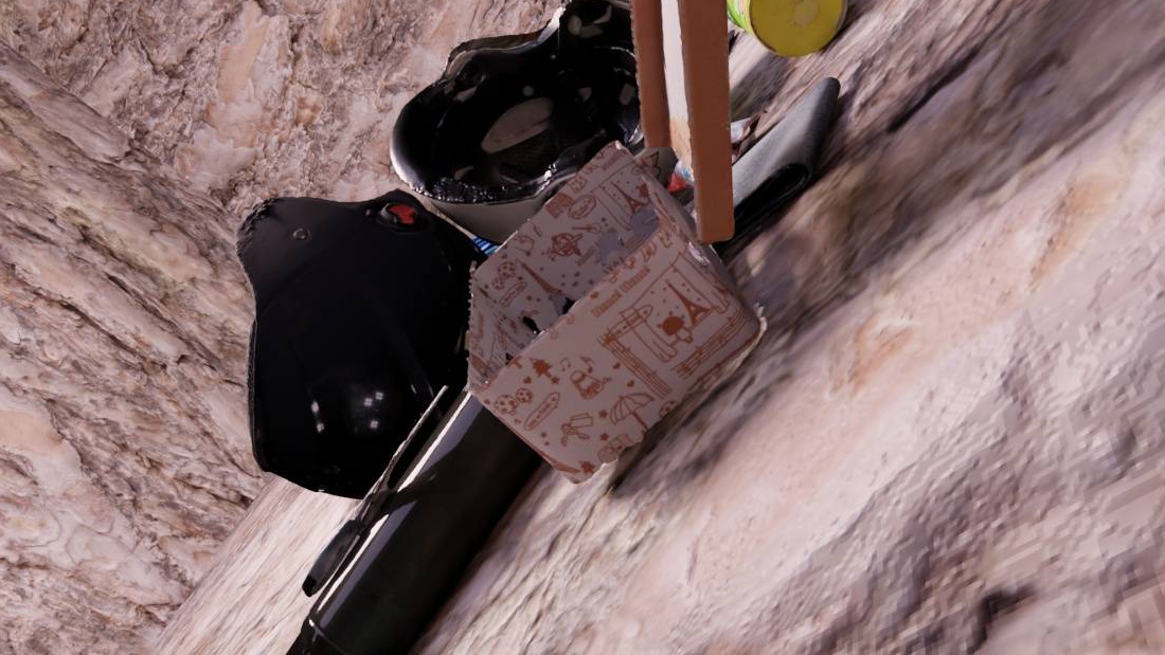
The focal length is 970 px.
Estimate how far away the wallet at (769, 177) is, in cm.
60.1
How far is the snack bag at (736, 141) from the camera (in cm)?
71.4
